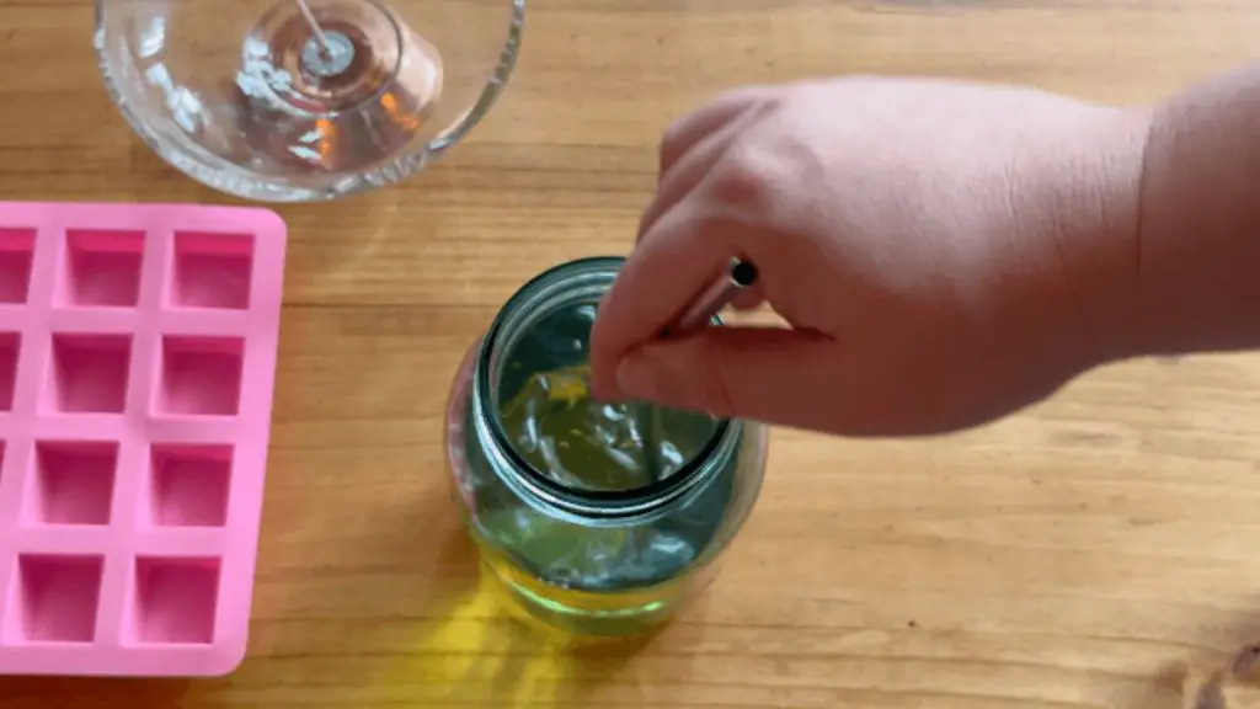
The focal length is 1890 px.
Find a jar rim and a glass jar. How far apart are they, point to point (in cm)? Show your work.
Jar rim: pixel (535, 475), depth ~ 52.7 cm
Glass jar: pixel (597, 485), depth ~ 57.7 cm
Gap across the image ~ 1.7 cm
Depth gap = 57.7 - 52.7 = 5.0 cm
Straight-line distance = sqrt(gap across the image**2 + depth gap**2) = sqrt(1.7**2 + 5.0**2) = 5.3 cm
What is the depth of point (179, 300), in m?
0.629
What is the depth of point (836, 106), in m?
0.485
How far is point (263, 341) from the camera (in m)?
0.617
